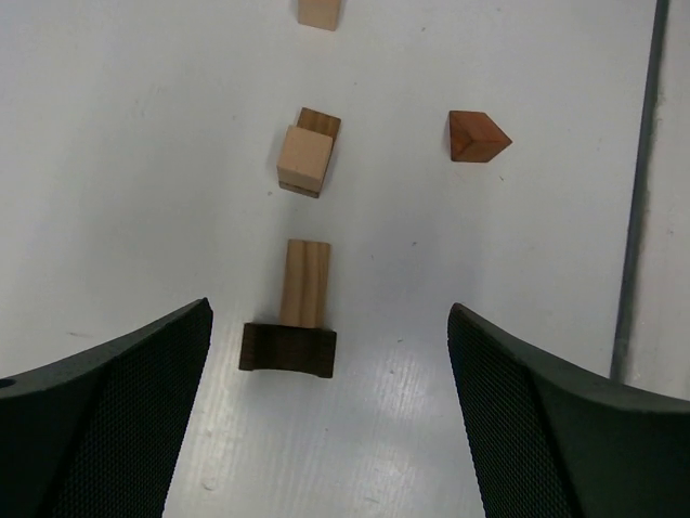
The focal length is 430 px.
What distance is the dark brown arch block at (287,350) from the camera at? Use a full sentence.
In this image, the depth of the dark brown arch block at (287,350) is roughly 280 mm.
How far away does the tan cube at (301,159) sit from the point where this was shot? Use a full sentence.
The range from the camera to the tan cube at (301,159) is 270 mm.
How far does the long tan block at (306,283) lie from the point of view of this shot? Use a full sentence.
The estimated depth of the long tan block at (306,283) from the camera is 290 mm.
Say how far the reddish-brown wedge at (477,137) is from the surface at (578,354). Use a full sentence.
The distance from the reddish-brown wedge at (477,137) to the surface at (578,354) is 180 mm.
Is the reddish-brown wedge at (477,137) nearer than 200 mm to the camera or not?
No.
